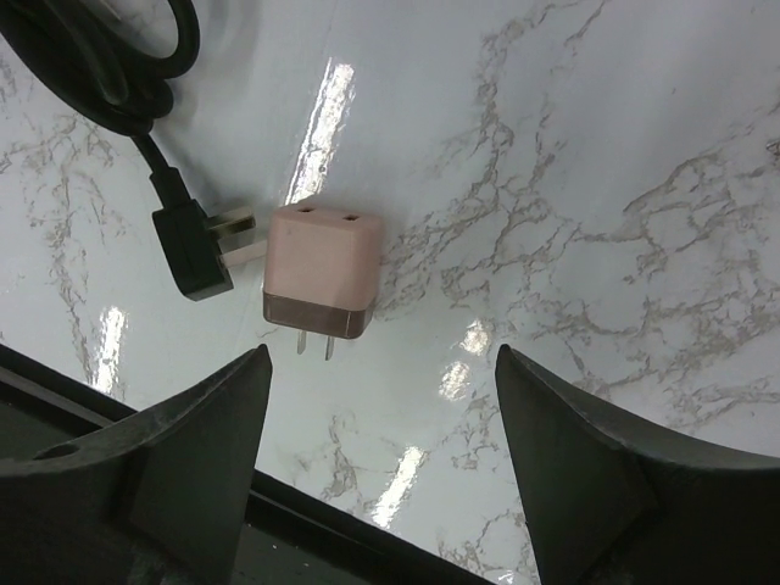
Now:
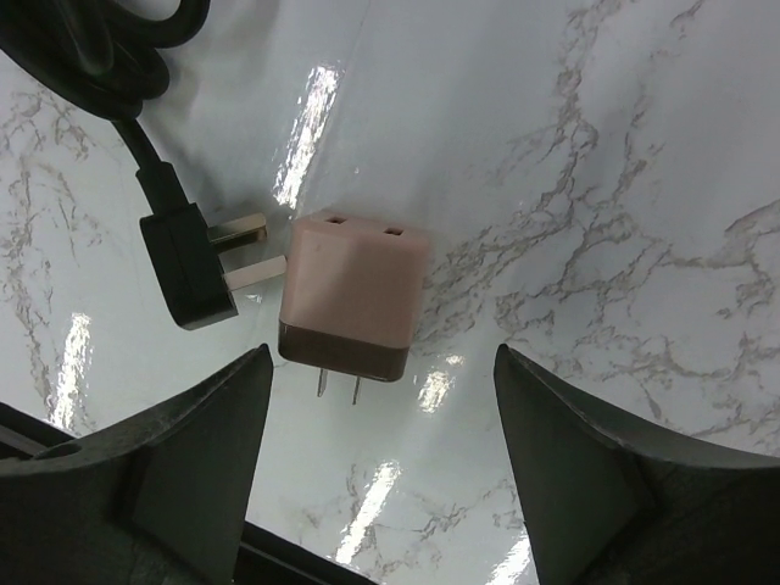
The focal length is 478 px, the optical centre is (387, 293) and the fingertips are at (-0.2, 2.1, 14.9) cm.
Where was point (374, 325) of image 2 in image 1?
[335, 292]
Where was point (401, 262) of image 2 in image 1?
[356, 243]
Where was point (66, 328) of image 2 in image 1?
[99, 304]
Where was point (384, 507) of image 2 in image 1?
[361, 452]
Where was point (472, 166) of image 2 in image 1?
[414, 163]
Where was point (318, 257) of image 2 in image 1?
[290, 240]
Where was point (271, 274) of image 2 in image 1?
[256, 255]
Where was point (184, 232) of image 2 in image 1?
[186, 222]
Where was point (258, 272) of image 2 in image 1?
[247, 253]
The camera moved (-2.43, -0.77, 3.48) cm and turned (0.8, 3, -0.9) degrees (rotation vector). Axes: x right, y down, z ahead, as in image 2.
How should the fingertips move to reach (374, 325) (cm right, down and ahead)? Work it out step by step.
Match in image 1: (335, 292)
Lens distortion: small
Without the rotation = (335, 292) rotated by (-0.8, -3, 0.9) degrees = (309, 298)
Shift in x = 309 − 374 = -65 px
Pixels from centre = 309 − 387 = -78 px
Depth = (focal length × move right − pixels from centre × move ahead) ÷ shift = (478 × (-2.43) − (-78) × 3.48) ÷ (-65) = (-1161.54 − (-271.44)) ÷ (-65) = -890.1 ÷ (-65) = 13.7 cm
Right of the camera = (x − centre x) × depth ÷ focal length = (374 − 387) × 13.7 ÷ 478 = -0.4 cm
Down from the camera = (y − centre y) × depth ÷ focal length = (325 − 293) × 13.7 ÷ 478 = 0.9 cm
Offset = (right, down, depth) − fingertips = (-0.4, 0.9, 13.7) − (-0.2, 2.1, 14.9) = (-0.2, -1.2, -1.2) cm
Between the fingers? maybe
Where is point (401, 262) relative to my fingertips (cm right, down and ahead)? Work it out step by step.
Match in image 1: (356, 243)
Lens distortion: small
Without the rotation = (356, 243) rotated by (-0.8, -3, 0.9) degrees = (332, 249)
Shift in x = 332 − 401 = -69 px
Pixels from centre = 332 − 387 = -55 px
Depth = (focal length × move right − pixels from centre × move ahead) ÷ shift = (478 × (-2.43) − (-55) × 3.48) ÷ (-69) = (-1161.54 − (-191.4)) ÷ (-69) = -970.14 ÷ (-69) = 14.1 cm
Right of the camera = (x − centre x) × depth ÷ focal length = (401 − 387) × 14.1 ÷ 478 = 0.4 cm
Down from the camera = (y − centre y) × depth ÷ focal length = (262 − 293) × 14.1 ÷ 478 = -0.9 cm
Offset = (right, down, depth) − fingertips = (0.4, -0.9, 14.1) − (-0.2, 2.1, 14.9) = (0.6, -3.0, -0.8) cm
Between the fingers? no
